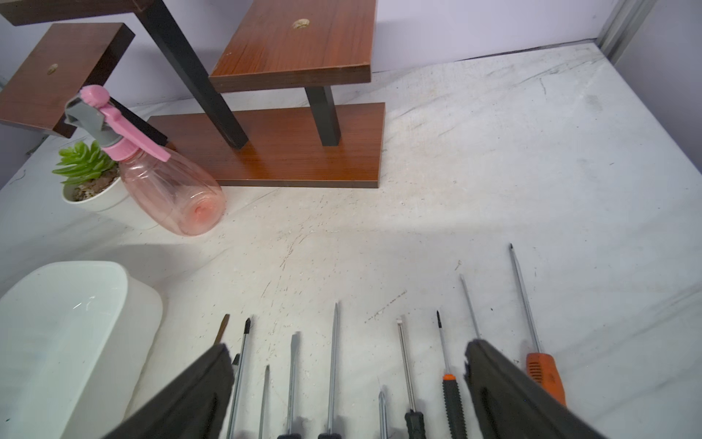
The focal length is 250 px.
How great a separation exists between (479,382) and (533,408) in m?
0.02

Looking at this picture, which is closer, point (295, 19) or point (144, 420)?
point (144, 420)

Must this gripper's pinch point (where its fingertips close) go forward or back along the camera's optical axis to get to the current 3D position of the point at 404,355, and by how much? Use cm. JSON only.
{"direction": "forward", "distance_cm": 13.9}

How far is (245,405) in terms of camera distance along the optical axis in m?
0.24

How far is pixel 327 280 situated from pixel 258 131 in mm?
276

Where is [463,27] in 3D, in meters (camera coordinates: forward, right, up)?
(0.405, 0.192, 0.288)

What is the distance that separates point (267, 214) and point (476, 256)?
271 millimetres

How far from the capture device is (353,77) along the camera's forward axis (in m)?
0.21

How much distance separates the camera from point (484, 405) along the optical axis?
85 millimetres

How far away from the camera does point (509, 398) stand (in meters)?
0.07

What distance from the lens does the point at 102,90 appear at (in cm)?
20.5

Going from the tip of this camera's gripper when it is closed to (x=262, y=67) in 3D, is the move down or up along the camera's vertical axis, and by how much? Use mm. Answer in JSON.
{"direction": "up", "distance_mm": 177}

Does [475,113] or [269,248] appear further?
[475,113]

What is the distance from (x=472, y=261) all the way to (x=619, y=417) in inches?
5.80

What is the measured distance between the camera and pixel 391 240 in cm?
29.7

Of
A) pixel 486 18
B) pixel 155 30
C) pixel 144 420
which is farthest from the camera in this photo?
pixel 486 18

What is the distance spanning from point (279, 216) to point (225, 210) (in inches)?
3.52

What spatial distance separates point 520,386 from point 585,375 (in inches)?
8.51

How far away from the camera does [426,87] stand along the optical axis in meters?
0.42

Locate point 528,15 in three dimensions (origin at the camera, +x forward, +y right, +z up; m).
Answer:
(0.388, 0.287, 0.295)

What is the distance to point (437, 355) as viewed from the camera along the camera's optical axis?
0.760ft

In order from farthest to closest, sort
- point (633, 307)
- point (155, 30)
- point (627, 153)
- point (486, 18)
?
point (486, 18)
point (627, 153)
point (155, 30)
point (633, 307)

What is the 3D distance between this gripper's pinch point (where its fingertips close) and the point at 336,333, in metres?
0.17

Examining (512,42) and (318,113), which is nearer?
(318,113)

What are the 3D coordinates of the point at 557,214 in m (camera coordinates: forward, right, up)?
(0.278, 0.238, 0.001)

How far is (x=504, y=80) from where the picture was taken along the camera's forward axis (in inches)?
15.69

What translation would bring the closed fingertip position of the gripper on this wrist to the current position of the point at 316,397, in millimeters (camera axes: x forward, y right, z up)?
(135, -29, -108)
